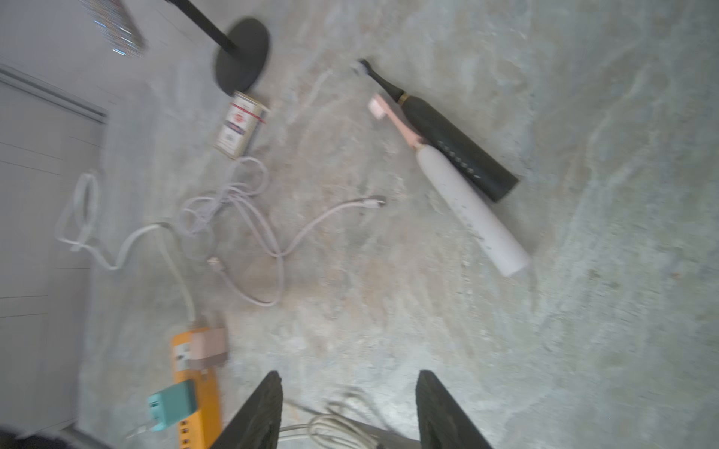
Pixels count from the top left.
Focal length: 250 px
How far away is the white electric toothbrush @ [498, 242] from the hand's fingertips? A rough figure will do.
18 centimeters.
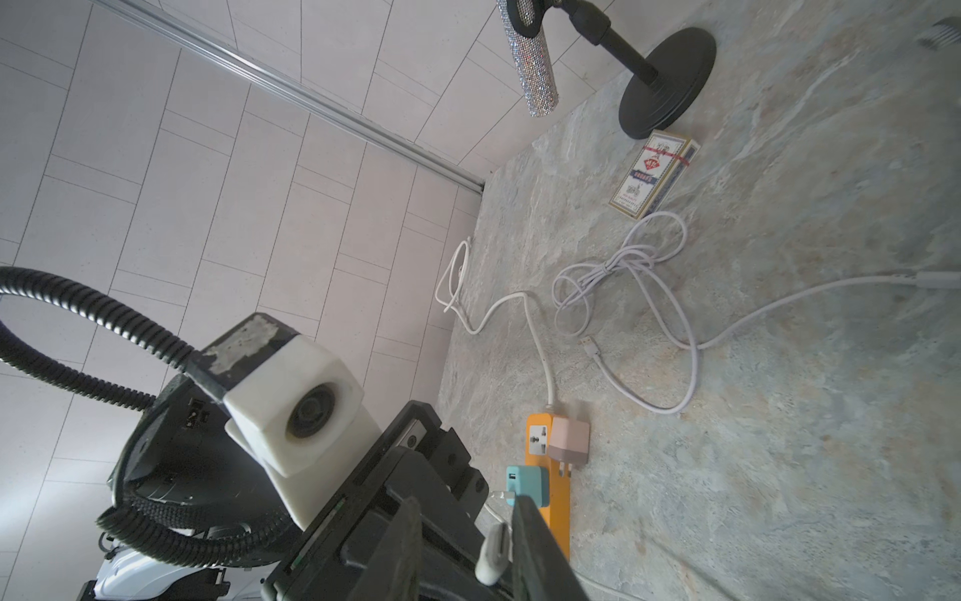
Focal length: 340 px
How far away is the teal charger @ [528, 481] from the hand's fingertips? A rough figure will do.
32 centimeters.
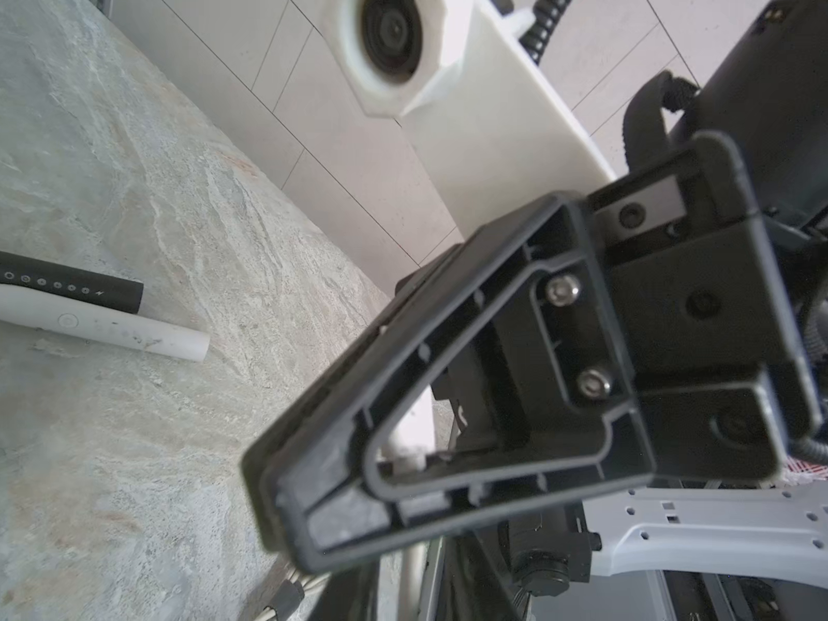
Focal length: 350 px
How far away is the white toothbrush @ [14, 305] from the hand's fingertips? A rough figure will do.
29 centimeters.
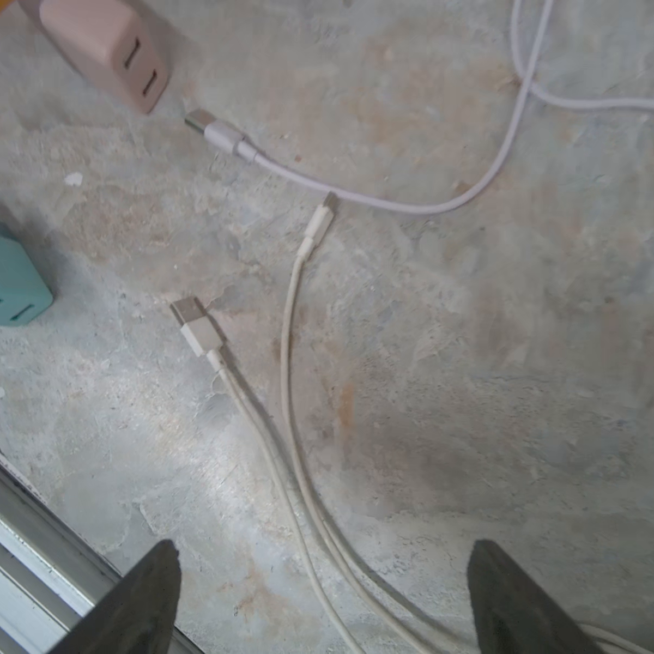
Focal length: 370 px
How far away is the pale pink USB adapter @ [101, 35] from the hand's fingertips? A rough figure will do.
21 centimeters.
